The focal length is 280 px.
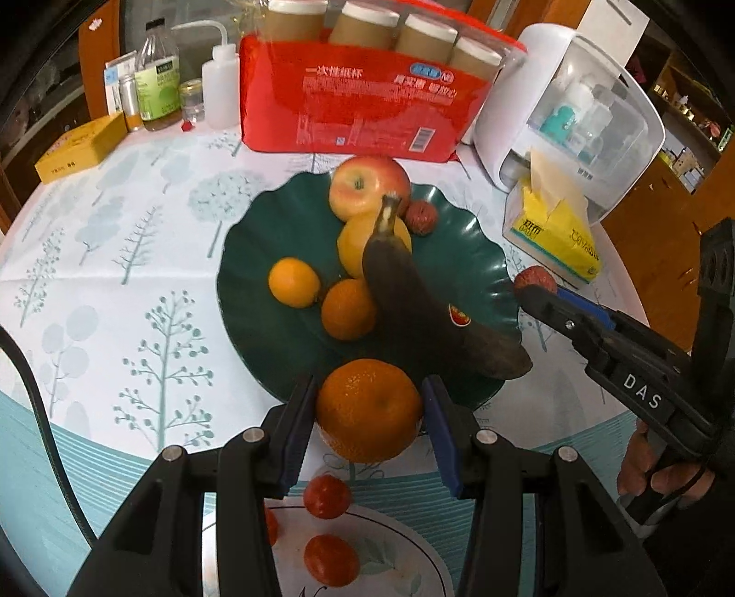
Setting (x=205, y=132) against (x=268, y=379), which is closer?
(x=268, y=379)

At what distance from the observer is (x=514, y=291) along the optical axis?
163 mm

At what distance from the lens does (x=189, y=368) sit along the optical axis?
163mm

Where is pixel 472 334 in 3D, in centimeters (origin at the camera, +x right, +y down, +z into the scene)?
(6.5, 1.4, 16.4)

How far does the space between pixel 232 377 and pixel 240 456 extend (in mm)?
116

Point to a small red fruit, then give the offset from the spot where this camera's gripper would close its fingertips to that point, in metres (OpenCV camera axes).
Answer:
(421,218), offset (0.050, -0.117, 0.108)

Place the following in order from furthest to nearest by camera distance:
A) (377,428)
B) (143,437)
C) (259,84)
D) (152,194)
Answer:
(152,194)
(259,84)
(143,437)
(377,428)

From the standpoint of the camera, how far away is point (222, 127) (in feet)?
0.983

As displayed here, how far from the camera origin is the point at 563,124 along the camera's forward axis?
0.931ft

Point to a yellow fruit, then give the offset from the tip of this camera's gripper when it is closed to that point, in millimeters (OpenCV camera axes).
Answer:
[354,244], offset (-7, -79, 52)

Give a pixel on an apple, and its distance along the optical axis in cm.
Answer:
(363, 186), 20.5 cm

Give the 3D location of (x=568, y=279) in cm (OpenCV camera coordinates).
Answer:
(25.9, -4.1, 29.1)

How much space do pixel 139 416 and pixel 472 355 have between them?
0.226 meters

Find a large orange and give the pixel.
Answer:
(370, 411)

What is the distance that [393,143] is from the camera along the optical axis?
302 mm

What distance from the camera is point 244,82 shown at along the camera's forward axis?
0.646 ft

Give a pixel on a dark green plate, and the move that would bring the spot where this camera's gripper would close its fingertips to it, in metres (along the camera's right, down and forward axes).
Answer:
(257, 257), offset (-0.080, -0.075, 0.068)

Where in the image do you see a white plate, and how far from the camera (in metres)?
(414, 547), 0.138 metres

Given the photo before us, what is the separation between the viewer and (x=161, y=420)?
14.1 centimetres

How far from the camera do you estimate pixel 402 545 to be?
0.138 m

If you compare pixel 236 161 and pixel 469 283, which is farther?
pixel 236 161

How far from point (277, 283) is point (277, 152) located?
20.6 cm

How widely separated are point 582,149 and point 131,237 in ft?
1.807
